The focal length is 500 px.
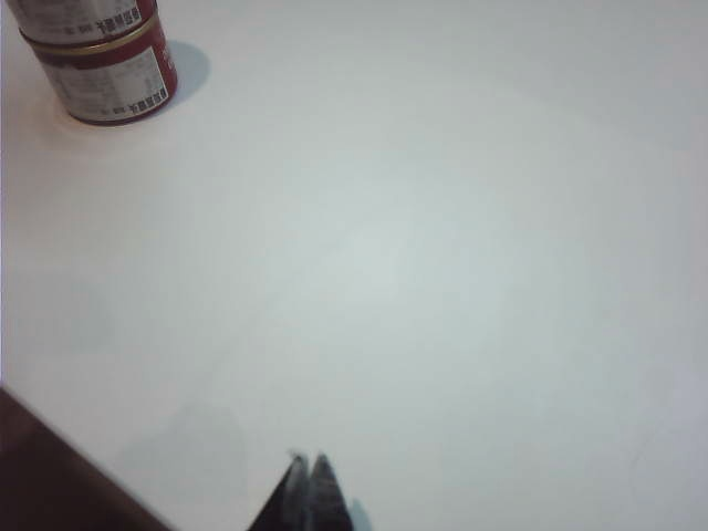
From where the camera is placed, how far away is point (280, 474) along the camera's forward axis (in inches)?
5.45

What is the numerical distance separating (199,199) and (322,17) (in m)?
0.140

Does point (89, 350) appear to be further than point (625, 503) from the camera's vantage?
Yes

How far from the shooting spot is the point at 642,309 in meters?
0.171

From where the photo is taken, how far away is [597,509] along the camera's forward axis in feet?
0.441

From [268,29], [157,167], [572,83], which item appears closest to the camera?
[157,167]

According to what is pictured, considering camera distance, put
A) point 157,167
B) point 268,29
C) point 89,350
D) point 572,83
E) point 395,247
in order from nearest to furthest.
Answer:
point 89,350, point 395,247, point 157,167, point 572,83, point 268,29

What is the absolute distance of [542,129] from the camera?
0.734ft

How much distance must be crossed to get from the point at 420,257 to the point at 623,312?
2.76 inches

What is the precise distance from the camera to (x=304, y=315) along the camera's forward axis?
167 mm

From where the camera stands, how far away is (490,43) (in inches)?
10.33

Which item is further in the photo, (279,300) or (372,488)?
(279,300)

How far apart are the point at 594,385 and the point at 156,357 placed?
0.135 metres

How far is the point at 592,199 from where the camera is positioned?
20.0 cm

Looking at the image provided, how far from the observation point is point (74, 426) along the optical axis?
14.5 centimetres

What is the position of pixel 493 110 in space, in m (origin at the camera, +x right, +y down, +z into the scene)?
(0.061, -0.070, 0.231)

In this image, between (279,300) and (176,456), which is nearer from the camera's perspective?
(176,456)

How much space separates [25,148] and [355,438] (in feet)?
0.602

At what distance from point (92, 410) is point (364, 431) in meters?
0.080

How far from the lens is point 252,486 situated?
0.448 ft

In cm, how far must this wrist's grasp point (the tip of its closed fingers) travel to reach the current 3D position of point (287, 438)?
5.1

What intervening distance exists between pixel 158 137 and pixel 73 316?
0.292 ft

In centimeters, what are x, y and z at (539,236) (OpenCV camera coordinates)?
(6.7, -1.0, 18.9)

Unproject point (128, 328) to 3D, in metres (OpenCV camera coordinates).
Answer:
(-0.075, 0.021, 0.164)

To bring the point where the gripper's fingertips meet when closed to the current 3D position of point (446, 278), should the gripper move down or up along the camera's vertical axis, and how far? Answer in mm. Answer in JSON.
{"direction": "up", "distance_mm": 32}

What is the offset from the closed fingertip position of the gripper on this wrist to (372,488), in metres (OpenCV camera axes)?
(0.012, 0.024, 0.041)

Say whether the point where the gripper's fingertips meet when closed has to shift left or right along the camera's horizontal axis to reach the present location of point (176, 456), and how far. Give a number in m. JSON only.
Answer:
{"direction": "left", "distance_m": 0.042}
